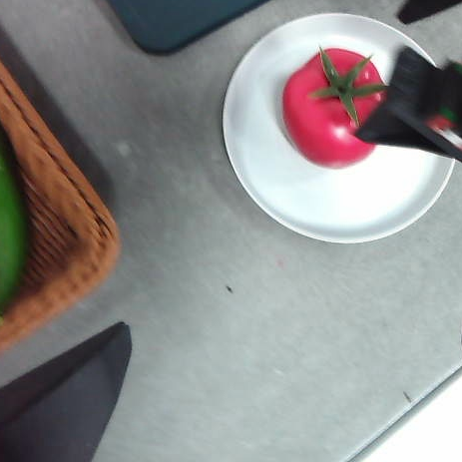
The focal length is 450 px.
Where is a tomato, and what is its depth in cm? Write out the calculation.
Pixel: (321, 123)
Edges: (320, 164), (342, 49)
Span in pixels = √((342 - 320)² + (164 - 49)²) = 117 px
Physical span ≈ 8.5 cm
Depth = focal length · physical span / span in pixels = 450 · 8.5 / 117 = 32.7 cm
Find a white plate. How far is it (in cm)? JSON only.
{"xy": [369, 200], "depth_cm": 36.5}
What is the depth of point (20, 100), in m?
0.287
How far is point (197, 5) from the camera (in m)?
0.370
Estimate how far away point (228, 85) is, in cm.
36.9
